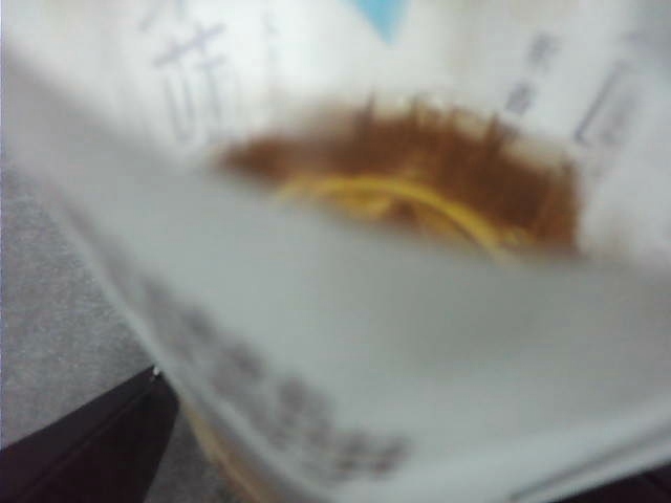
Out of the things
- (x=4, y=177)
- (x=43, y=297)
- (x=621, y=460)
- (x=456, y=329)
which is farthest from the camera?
(x=4, y=177)

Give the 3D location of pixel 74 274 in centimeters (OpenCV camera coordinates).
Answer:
(-11.7, 0.9, 20.8)

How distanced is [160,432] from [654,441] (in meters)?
0.100

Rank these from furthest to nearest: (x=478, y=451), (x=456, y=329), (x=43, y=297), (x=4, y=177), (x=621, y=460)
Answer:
(x=4, y=177) > (x=43, y=297) > (x=456, y=329) > (x=478, y=451) > (x=621, y=460)

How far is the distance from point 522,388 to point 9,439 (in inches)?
6.91

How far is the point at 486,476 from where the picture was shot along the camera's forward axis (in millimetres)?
134

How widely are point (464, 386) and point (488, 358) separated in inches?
0.53

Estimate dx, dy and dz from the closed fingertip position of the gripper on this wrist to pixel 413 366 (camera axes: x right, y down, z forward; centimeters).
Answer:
(2.3, 0.9, 3.7)

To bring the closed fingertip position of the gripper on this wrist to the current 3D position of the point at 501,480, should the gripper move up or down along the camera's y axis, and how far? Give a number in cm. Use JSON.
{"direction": "down", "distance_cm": 3.3}

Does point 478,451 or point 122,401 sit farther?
point 478,451

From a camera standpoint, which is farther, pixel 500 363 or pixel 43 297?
pixel 43 297

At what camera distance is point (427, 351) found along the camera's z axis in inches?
6.40

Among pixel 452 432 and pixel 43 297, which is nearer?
pixel 452 432

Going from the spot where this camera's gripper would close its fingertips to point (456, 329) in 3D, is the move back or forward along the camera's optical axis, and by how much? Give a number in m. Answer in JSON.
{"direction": "forward", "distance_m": 0.045}

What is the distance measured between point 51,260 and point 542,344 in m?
0.205

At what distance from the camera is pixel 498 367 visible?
158 millimetres

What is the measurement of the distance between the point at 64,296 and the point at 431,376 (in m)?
0.154

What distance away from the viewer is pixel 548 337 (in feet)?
0.552

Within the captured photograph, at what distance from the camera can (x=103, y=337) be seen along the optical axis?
0.192m

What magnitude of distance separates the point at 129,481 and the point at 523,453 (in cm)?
9.8

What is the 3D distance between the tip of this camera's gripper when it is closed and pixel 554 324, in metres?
0.090

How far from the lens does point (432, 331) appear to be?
0.167 metres

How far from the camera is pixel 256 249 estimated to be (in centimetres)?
18.4

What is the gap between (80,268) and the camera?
210 mm

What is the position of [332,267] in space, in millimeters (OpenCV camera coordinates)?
(-4, 6, 180)

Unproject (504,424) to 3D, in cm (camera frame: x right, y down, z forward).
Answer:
(4.9, 5.2, 14.4)

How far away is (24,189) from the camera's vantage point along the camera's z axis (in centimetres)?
23.7
